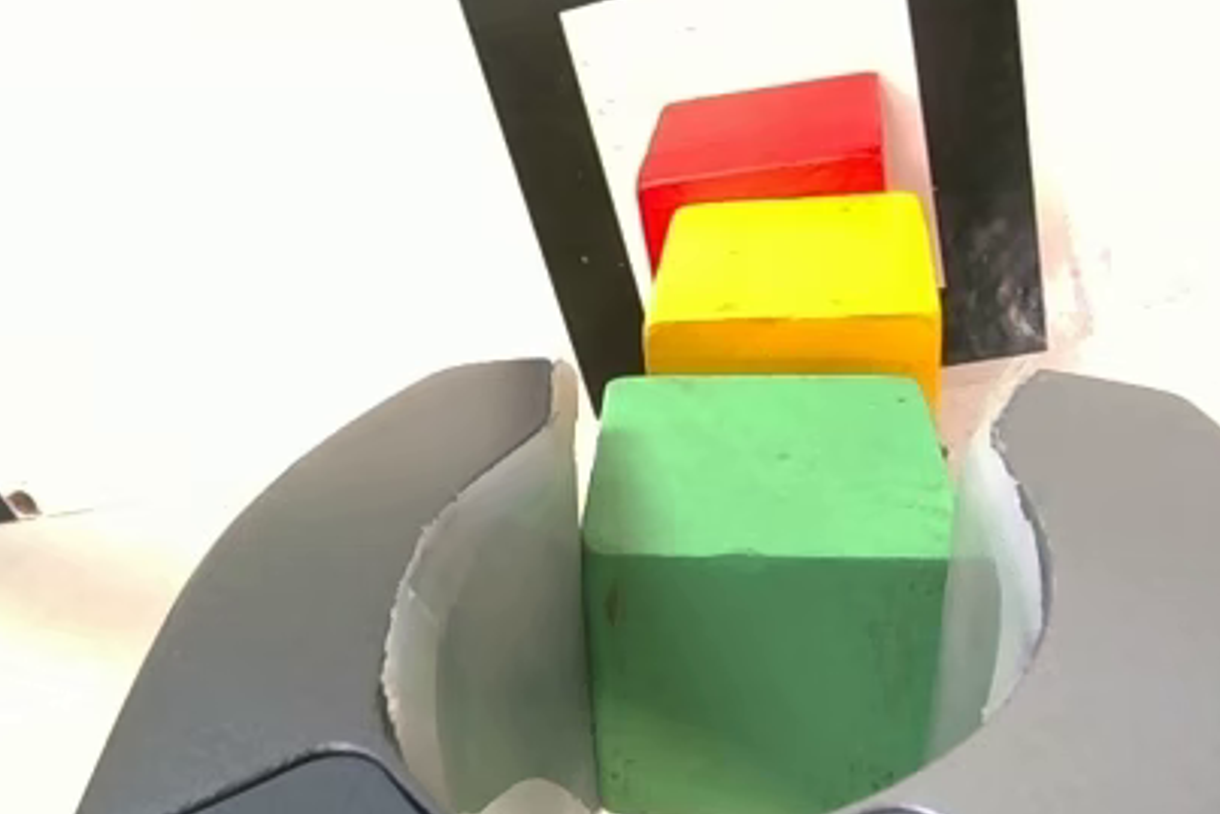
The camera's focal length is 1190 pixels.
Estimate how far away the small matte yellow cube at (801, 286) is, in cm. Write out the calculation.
Actual size: about 4.0 cm
Edges: (661, 271), (938, 301)
Size in the image = sqrt((938 - 661)^2 + (301 - 271)^2) = 279 px
Depth = focal length * actual size / size in the image = 1190 * 4.0 / 279 = 17.1 cm
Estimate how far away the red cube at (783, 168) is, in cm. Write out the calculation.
Actual size: about 3.9 cm
Edges: (640, 192), (882, 152)
Size in the image = sqrt((882 - 640)^2 + (192 - 152)^2) = 245 px
Depth = focal length * actual size / size in the image = 1190 * 3.9 / 245 = 18.9 cm
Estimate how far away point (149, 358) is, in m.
0.28
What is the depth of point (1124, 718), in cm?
6.6
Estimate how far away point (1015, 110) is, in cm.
21.4
